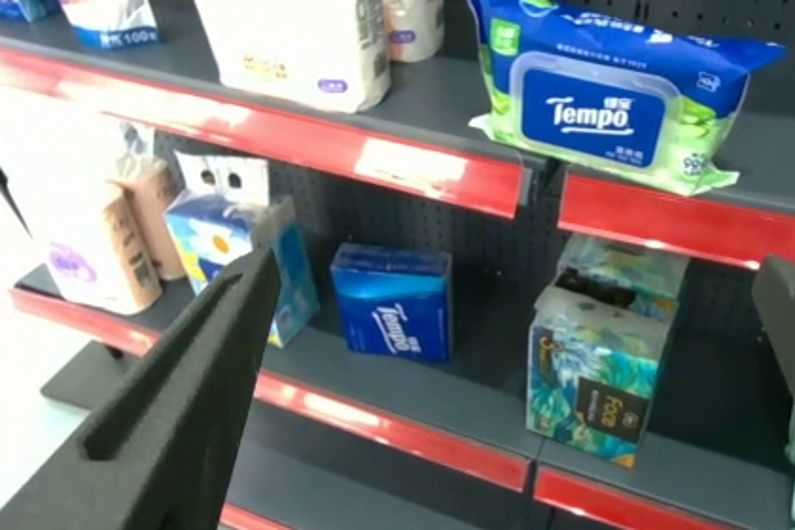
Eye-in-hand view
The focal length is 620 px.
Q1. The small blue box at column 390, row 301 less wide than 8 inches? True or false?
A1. True

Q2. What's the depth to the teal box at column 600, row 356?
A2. Maybe 24.3 inches.

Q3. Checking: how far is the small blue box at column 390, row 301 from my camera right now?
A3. Estimated at 31.5 inches.

